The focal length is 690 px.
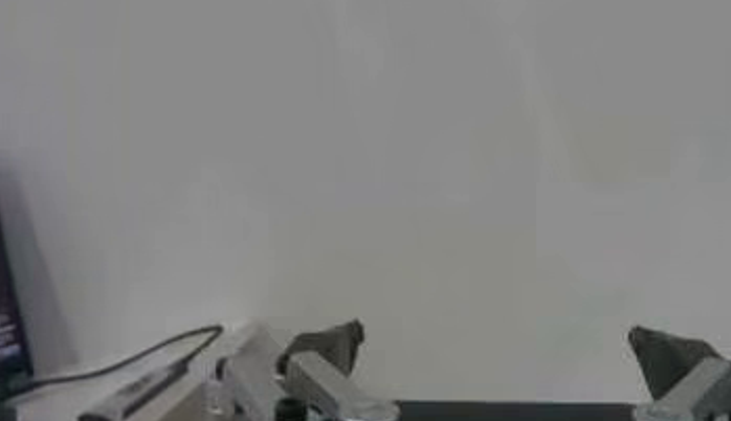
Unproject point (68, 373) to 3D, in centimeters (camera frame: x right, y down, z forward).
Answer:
(-30.3, 16.7, 77.7)

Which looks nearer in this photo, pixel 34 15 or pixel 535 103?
pixel 535 103

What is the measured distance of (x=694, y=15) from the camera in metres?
0.60

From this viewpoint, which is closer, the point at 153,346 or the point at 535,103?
the point at 535,103

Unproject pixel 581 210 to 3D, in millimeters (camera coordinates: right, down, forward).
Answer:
(212, 0, 657)

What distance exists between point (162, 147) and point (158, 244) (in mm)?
102

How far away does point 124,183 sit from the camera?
2.543 feet

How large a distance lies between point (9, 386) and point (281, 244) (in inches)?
11.95

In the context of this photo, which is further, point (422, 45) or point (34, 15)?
point (34, 15)

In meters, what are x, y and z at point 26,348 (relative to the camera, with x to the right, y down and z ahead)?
(-0.350, 0.143, 0.791)

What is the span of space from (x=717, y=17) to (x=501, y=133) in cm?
23.2

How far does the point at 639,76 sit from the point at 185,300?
52.3cm

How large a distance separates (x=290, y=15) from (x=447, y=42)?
0.533 ft

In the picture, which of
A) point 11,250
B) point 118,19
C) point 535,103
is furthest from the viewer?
point 11,250

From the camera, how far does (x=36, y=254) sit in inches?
31.95

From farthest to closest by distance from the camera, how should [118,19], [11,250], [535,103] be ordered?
1. [11,250]
2. [118,19]
3. [535,103]

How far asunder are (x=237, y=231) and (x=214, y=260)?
0.04 metres

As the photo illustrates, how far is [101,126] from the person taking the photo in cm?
77.3

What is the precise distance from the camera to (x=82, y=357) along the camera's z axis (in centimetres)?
81.2

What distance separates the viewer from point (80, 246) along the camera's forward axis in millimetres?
797

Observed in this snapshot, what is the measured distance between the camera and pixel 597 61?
63.2 cm

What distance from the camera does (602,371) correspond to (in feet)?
2.21

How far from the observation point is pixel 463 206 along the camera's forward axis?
2.250 feet
